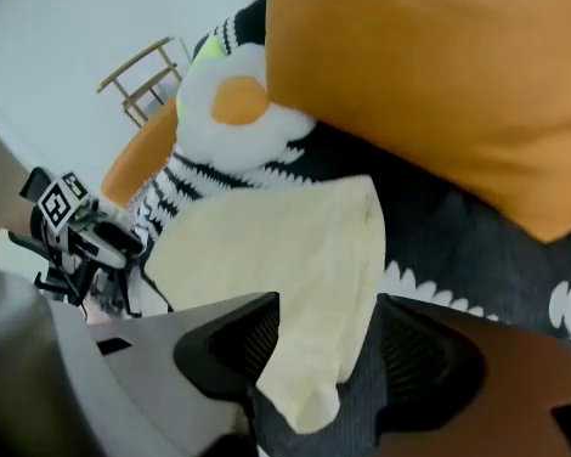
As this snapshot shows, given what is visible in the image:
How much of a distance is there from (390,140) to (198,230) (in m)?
0.347

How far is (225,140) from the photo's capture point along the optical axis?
34.6 cm

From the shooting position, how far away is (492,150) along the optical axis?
3.29 inches

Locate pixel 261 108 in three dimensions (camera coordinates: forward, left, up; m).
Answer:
(0.329, 0.057, 0.237)

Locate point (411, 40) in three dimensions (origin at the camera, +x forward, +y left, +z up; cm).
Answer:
(7.9, -9.3, 15.0)

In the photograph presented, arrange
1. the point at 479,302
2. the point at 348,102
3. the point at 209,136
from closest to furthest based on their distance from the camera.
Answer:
the point at 479,302 → the point at 348,102 → the point at 209,136

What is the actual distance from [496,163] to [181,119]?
0.566m

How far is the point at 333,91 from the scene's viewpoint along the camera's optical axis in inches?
7.23

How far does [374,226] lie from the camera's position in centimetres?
19.9

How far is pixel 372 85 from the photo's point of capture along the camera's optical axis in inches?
5.41

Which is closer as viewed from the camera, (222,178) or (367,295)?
(367,295)

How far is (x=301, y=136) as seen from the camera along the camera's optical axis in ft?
1.075

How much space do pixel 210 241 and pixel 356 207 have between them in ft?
0.796

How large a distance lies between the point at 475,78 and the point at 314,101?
0.207m

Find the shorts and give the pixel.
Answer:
(287, 255)

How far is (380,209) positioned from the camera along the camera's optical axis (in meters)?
0.203

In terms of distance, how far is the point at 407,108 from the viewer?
0.126 metres

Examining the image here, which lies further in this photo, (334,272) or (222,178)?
(222,178)
